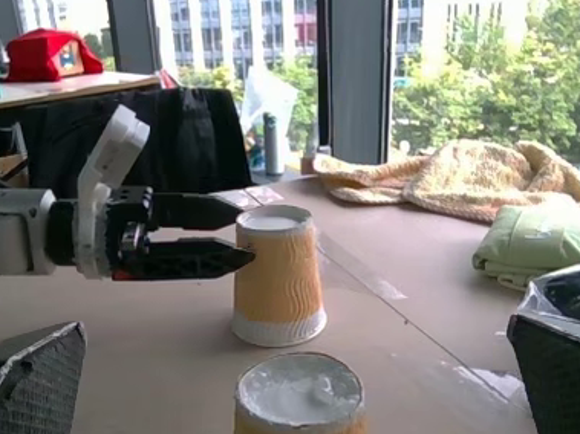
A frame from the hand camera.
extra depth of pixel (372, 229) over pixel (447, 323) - 181 mm
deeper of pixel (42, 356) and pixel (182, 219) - Pixel (182, 219)
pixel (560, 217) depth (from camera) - 519 mm
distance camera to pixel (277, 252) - 407 mm
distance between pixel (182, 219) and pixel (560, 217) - 313 mm
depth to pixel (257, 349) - 417 mm
